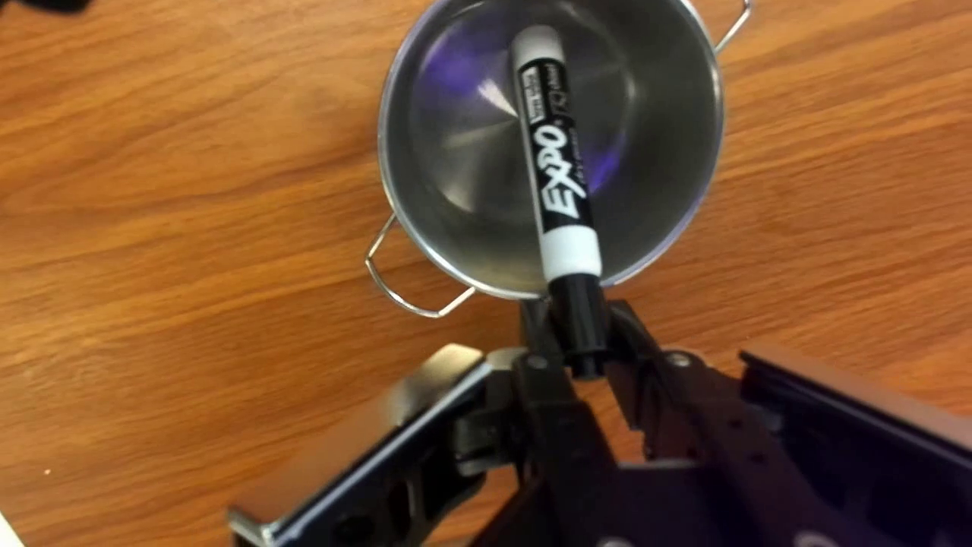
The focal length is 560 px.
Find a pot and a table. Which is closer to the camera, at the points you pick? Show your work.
Pot: at (676, 144), depth ≈ 17.6 cm
Table: at (190, 319), depth ≈ 23.1 cm
Compare the depths: 17.6 < 23.1
Closer: pot
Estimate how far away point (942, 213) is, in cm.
23.3
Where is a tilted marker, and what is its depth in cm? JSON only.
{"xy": [559, 171], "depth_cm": 16.4}
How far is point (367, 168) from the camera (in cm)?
21.4
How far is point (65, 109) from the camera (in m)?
0.201
